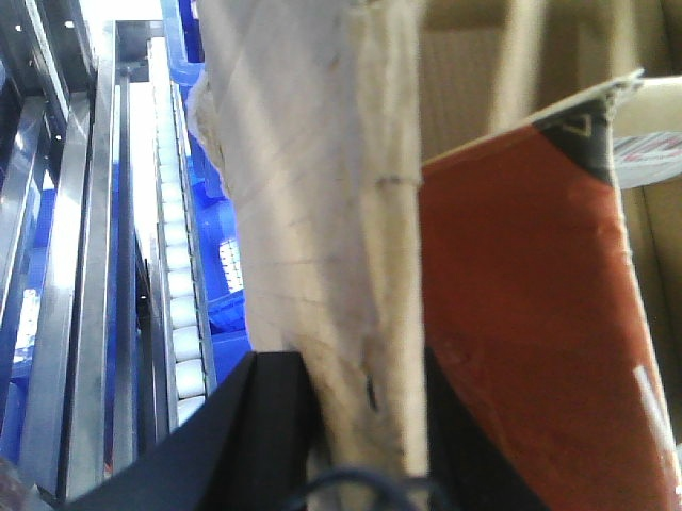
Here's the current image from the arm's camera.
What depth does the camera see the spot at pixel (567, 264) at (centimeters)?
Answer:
It's roughly 11.7 cm from the lens.
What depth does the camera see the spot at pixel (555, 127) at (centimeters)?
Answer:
It's roughly 10.4 cm from the lens.
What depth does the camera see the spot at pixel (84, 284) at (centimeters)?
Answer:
It's roughly 46.7 cm from the lens.
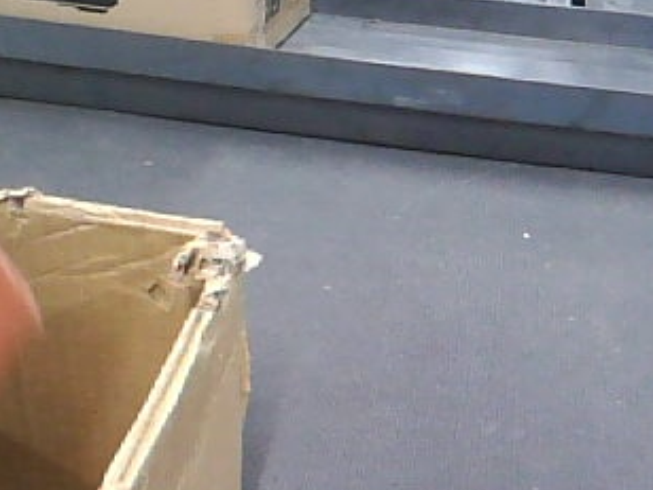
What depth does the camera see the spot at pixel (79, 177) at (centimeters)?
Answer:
It's roughly 86.9 cm from the lens.
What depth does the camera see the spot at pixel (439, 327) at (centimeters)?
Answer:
It's roughly 70.9 cm from the lens.
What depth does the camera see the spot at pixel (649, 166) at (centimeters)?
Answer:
It's roughly 89.1 cm from the lens.
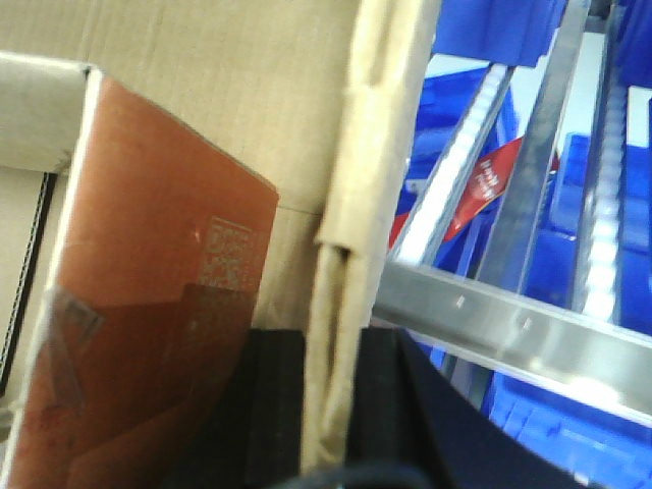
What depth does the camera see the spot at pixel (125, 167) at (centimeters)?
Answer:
It's roughly 9.5 cm from the lens.
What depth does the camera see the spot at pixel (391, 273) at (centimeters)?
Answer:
It's roughly 44.8 cm from the lens.
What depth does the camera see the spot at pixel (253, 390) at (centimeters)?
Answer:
It's roughly 9.3 cm from the lens.
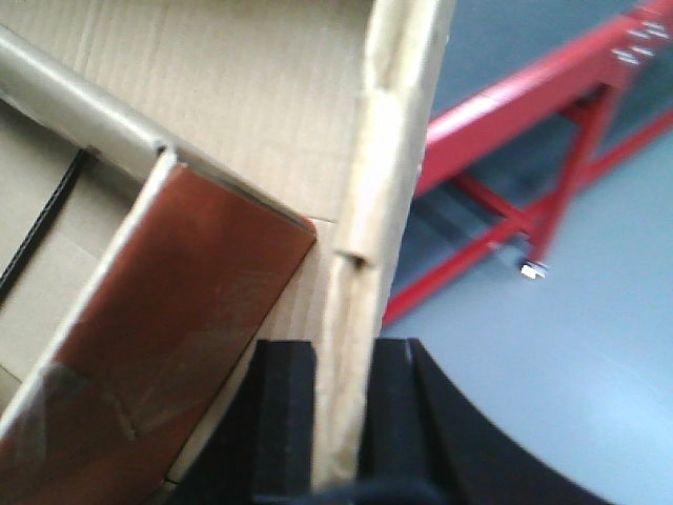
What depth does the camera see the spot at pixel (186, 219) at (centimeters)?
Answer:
It's roughly 13.1 cm from the lens.
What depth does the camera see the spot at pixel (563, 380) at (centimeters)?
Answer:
It's roughly 103.0 cm from the lens.
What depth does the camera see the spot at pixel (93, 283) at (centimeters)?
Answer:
It's roughly 11.5 cm from the lens.
